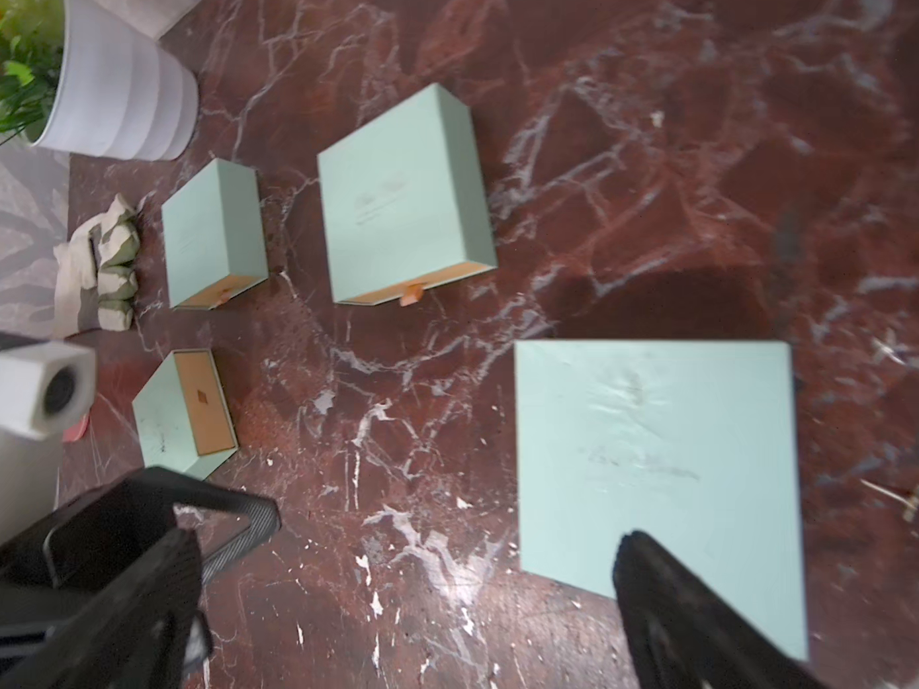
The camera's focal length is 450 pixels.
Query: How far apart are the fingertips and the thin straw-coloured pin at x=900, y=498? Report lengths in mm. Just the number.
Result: 178
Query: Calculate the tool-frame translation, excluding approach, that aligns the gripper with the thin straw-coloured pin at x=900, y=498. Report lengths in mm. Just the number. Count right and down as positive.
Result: (168, 37)
